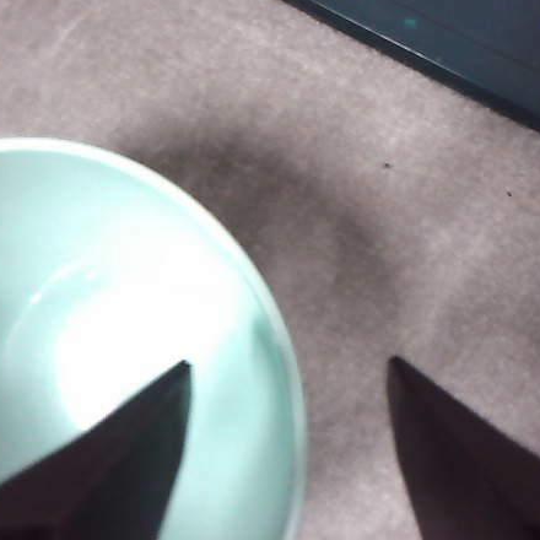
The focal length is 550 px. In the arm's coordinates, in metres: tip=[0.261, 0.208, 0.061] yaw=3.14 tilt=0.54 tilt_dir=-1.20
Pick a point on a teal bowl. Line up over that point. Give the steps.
Teal bowl: at (58, 275)
Where the gripper would land: (291, 376)
Error right in the image ≈ -0.074 m
Error up in the image ≈ 0.024 m
Image right, in the arm's axes = (cos(yaw), sin(yaw)) = (cos(3.14), sin(3.14)) = (-1.000, 0.002)
Image up, in the arm's axes = (-sin(yaw), cos(yaw)) = (-0.002, -1.000)
Move = error right · image right + error up · image up = -0.074 · (-1.000, 0.002) + 0.024 · (-0.002, -1.000) = (0.074, -0.024) m
Goal = tip + move = (0.261, 0.208) + (0.074, -0.024) = (0.335, 0.184) m
Length of the move = √(0.074² + (-0.024)²) = 0.078 m
Lined up before moving (within 0.02 m)? 0.078 ≥ 0.02, so no
